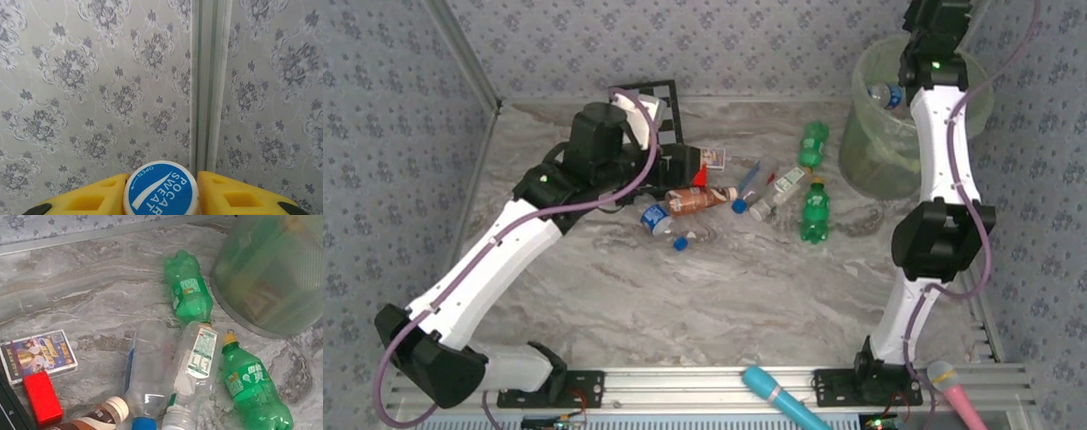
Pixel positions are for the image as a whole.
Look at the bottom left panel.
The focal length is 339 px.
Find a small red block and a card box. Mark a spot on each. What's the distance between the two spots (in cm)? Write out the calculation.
Small red block: at (43, 397), depth ≈ 39.5 cm
Card box: at (37, 354), depth ≈ 43.6 cm
Gap across the image ≈ 5.3 cm
Depth gap = 43.6 - 39.5 = 4.1 cm
Distance = √(gap across the image² + depth gap²) = √(5.3² + 4.1²) = 6.7 cm
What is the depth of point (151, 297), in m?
0.571
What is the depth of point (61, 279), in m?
0.539
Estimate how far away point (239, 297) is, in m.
0.559
